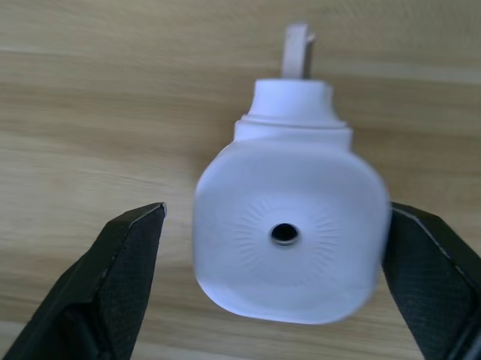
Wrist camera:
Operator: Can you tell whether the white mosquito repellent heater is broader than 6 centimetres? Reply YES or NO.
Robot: NO
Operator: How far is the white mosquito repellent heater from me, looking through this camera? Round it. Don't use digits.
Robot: Eight centimetres
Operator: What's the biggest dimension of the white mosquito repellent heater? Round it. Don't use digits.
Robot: Seven centimetres
